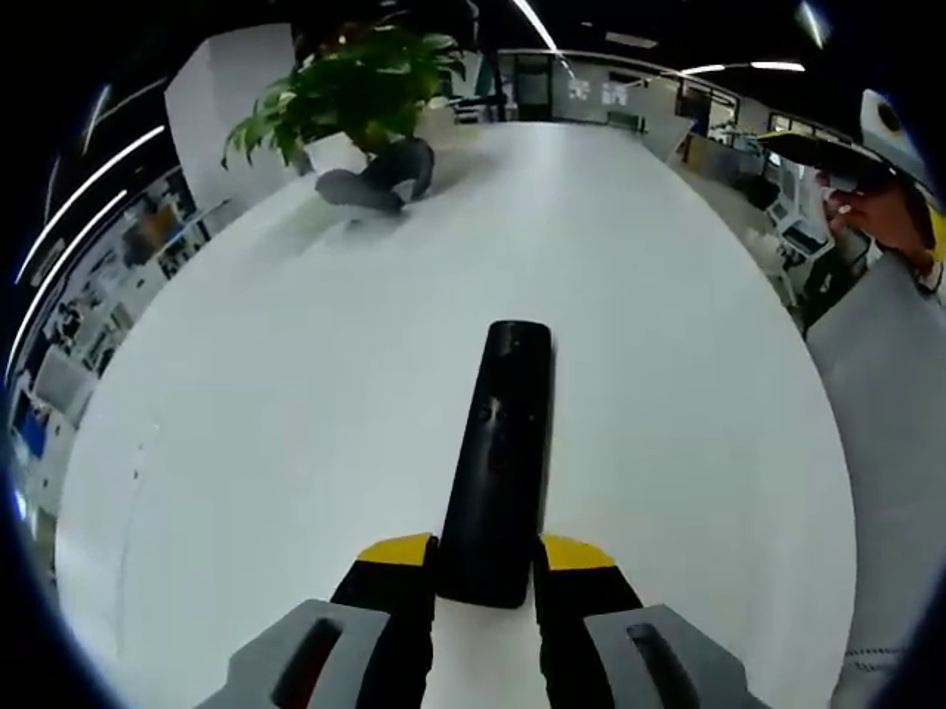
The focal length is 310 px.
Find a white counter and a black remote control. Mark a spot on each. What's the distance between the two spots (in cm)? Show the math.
White counter: pixel (266, 443), depth ~ 15.5 cm
Black remote control: pixel (500, 458), depth ~ 12.1 cm
Gap in the image plane ~ 14.2 cm
Depth gap = 15.5 - 12.1 = 3.4 cm
Straight-line distance = sqrt(gap in the image plane**2 + depth gap**2) = sqrt(14.2**2 + 3.4**2) = 14.6 cm
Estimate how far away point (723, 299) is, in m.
0.202
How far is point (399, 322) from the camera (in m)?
0.206
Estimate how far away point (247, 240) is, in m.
0.410
